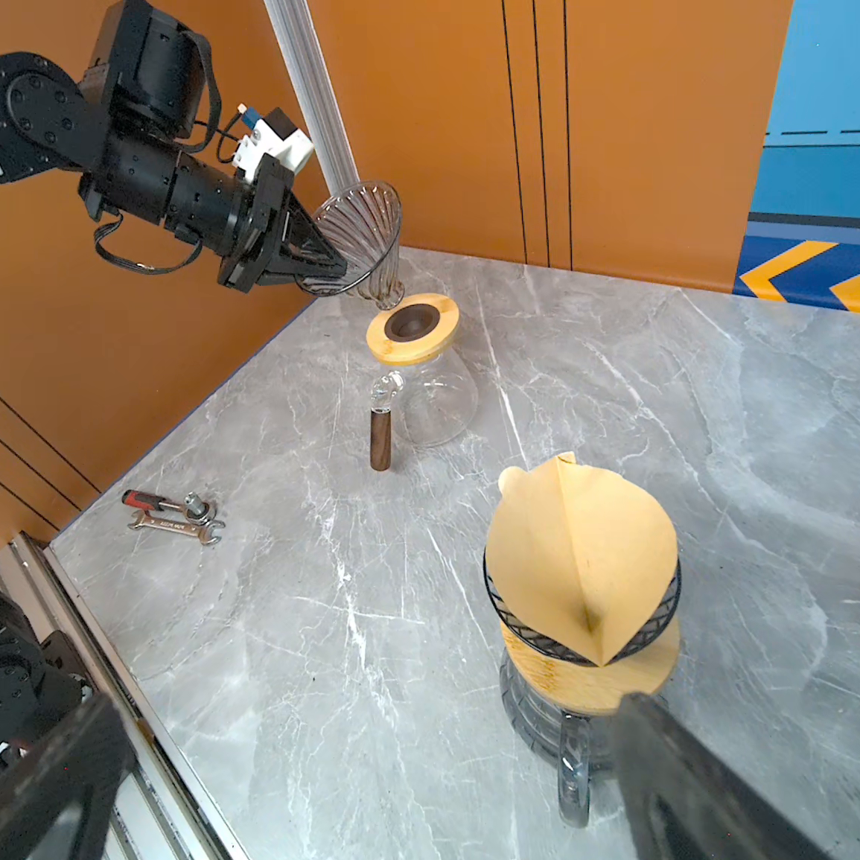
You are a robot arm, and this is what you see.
1. Which side of the photo is the tan paper coffee filter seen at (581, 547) not on, right or left?
A) right
B) left
B) left
2. To bring the wooden disc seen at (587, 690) to the middle of the view, should the viewport pan right or left?
A) right
B) left
A) right
3. Quick one, camera's view: which side of the tan paper coffee filter is farther from the gripper, right or left?
A) right
B) left
A) right
4. Could the gripper sweep through the whole right half of the photo and hit the wooden disc?
A) yes
B) no
A) yes
5. Cropping away the upper part of the picture bit by bit, which of the tan paper coffee filter or the wooden disc is the last to remain?
A) the tan paper coffee filter
B) the wooden disc
B) the wooden disc
6. If the image were displayed upside down on a monitor, which of the wooden disc or the tan paper coffee filter would a viewer see further up the screen?
A) the tan paper coffee filter
B) the wooden disc
B) the wooden disc
